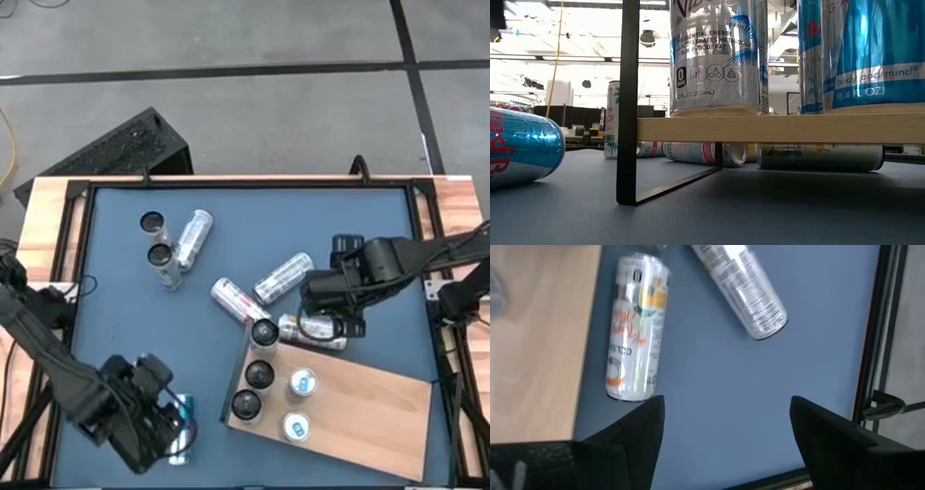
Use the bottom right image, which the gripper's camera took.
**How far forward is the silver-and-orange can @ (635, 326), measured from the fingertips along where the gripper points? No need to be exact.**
137 mm

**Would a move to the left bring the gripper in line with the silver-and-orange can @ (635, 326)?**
yes

